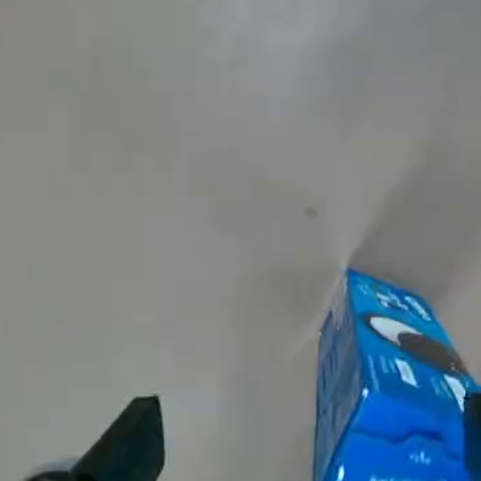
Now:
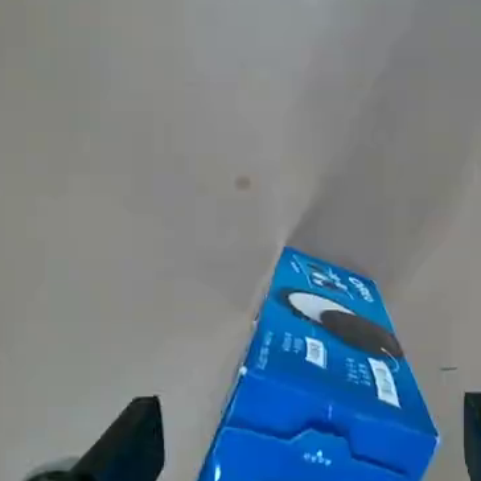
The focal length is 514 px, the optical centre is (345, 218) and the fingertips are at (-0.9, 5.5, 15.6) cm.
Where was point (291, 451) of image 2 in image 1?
[400, 452]
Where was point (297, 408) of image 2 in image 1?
[405, 420]
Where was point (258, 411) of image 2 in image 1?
[375, 422]
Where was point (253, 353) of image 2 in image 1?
[365, 375]
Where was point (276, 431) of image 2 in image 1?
[389, 437]
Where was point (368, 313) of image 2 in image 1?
[429, 331]
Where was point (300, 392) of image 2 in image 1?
[407, 408]
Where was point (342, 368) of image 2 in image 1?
[429, 385]
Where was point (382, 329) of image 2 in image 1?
[444, 346]
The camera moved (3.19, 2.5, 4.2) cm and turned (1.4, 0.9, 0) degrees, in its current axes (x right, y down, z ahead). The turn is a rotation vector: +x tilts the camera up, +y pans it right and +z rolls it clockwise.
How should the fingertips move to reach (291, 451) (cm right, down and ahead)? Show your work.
In image 1: (400, 452)
Lens distortion: small
Without the rotation = (400, 452) rotated by (-1.4, -0.9, 0) degrees = (392, 467)
Disparity in x = 392 - 291 = 101 px
Pixels from centre = 392 - 345 = 47 px
Depth = (focal length · move right - pixels from centre · move ahead) / disparity = (514 · 3.19 - 47 · 4.2) / 101 = (1639.66 - 197.4) / 101 = 1442.26 / 101 = 14.3 cm
Right of the camera = (x - centre x) · depth / focal length = (291 - 345) · 14.3 / 514 = -1.5 cm
Down from the camera = (y - centre y) · depth / focal length = (451 - 218) · 14.3 / 514 = 6.5 cm
From the fingertips = (right, down, depth) - fingertips = (-1.5, 6.5, 14.3) - (-0.9, 5.5, 15.6) = (-0.6, 1.0, -1.3) cm
Would closing now pinch that exact spot? yes
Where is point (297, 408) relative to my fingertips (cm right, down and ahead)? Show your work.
In image 1: (405, 420)
Lens distortion: small
Without the rotation = (405, 420) rotated by (-1.4, -0.9, 0) degrees = (397, 434)
Disparity in x = 397 - 297 = 100 px
Pixels from centre = 397 - 345 = 52 px
Depth = (focal length · move right - pixels from centre · move ahead) / disparity = (514 · 3.19 - 52 · 4.2) / 100 = (1639.66 - 218.4) / 100 = 1421.26 / 100 = 14.2 cm
Right of the camera = (x - centre x) · depth / focal length = (297 - 345) · 14.2 / 514 = -1.3 cm
Down from the camera = (y - centre y) · depth / focal length = (408 - 218) · 14.2 / 514 = 5.2 cm
From the fingertips = (right, down, depth) - fingertips = (-1.3, 5.2, 14.2) - (-0.9, 5.5, 15.6) = (-0.4, -0.3, -1.4) cm
Would closing now pinch that exact spot? yes
